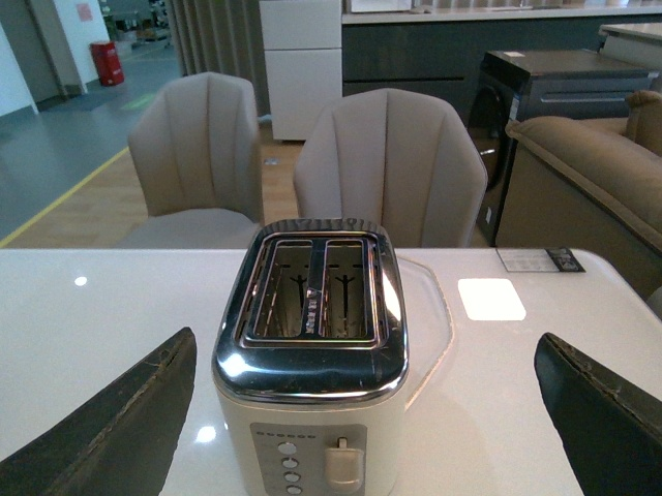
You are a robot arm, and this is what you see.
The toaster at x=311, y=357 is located 203 mm from the end effector's fingertips.
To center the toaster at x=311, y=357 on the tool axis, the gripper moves 22 mm to the left and 143 mm down.
